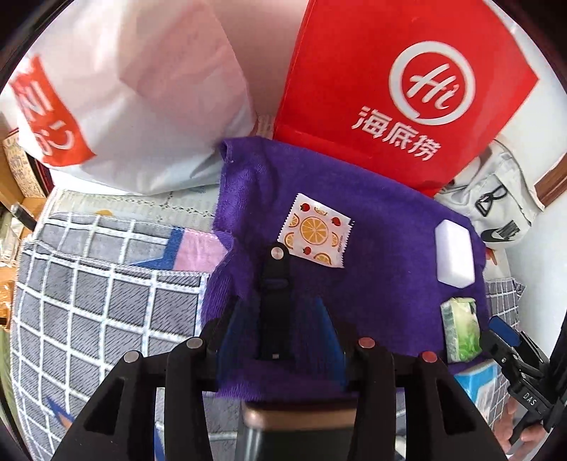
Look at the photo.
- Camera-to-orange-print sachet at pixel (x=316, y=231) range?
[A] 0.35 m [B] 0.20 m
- [B] 0.20 m
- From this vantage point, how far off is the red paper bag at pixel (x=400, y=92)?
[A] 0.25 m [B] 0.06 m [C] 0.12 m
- [C] 0.12 m
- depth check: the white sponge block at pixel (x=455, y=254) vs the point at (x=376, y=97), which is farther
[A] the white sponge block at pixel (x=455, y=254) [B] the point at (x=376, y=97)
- [A] the white sponge block at pixel (x=455, y=254)
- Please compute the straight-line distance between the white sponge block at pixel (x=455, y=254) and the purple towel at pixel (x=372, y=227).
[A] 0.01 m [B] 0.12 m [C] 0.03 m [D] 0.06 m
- [B] 0.12 m
